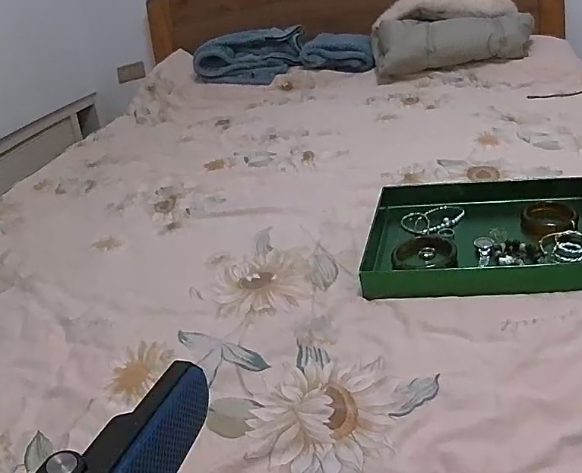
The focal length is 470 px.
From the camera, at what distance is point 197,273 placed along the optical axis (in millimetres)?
596

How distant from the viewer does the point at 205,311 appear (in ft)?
1.690

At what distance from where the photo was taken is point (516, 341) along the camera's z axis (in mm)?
375

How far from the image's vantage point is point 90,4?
2.062m

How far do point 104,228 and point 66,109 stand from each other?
162.9 cm

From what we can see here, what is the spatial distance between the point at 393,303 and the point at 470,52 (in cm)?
119.4

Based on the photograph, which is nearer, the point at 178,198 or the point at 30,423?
the point at 30,423

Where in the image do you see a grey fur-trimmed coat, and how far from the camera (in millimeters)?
[449,33], 1355 millimeters

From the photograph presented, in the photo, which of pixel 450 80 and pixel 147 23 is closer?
pixel 450 80

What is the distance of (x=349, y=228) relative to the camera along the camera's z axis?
625 millimetres

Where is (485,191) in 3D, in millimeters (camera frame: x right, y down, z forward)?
(268, -63, 608)

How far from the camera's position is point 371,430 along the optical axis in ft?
1.091

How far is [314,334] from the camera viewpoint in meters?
0.449

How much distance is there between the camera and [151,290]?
22.82 inches

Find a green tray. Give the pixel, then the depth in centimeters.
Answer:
[502, 279], 42.9 centimeters

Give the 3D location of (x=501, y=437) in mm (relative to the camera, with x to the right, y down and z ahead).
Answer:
(146, 150, 295)

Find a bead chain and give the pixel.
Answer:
[432, 218]

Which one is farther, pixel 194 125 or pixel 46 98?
pixel 46 98

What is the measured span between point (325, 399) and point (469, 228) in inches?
12.33

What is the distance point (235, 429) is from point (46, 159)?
2035 mm
